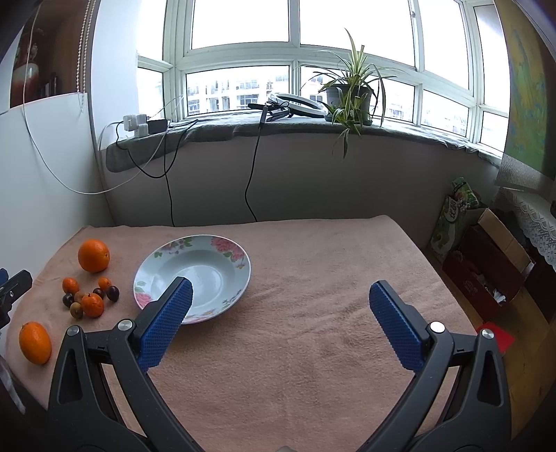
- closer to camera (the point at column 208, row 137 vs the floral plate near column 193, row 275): The floral plate near column 193, row 275
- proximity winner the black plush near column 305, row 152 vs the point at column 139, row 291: Black plush not found
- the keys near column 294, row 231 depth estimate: Keys not found
